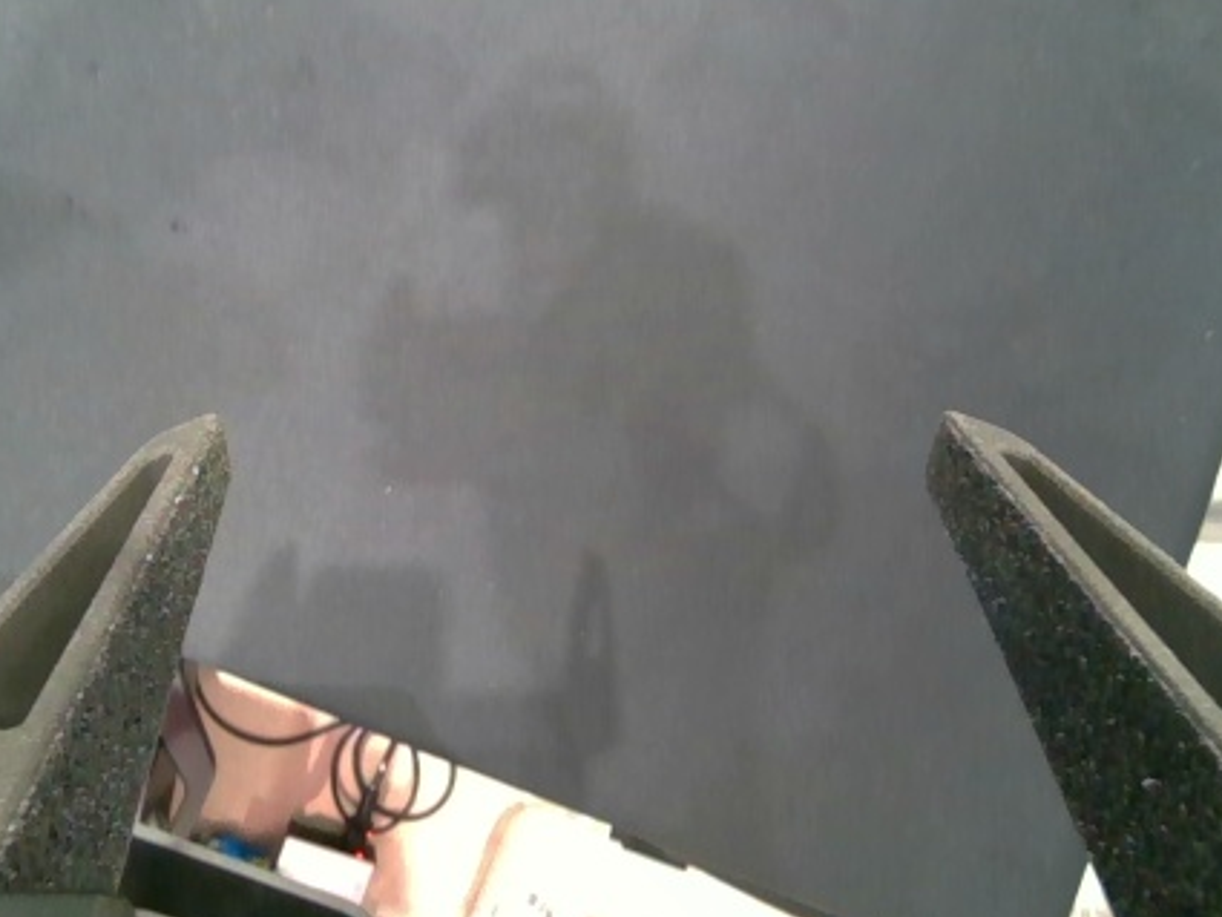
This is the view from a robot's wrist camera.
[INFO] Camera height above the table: 309 millimetres
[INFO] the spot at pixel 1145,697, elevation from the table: 235 millimetres
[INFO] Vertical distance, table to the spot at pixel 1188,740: 240 millimetres
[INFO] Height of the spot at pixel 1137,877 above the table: 233 millimetres
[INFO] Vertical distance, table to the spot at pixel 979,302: 0 millimetres
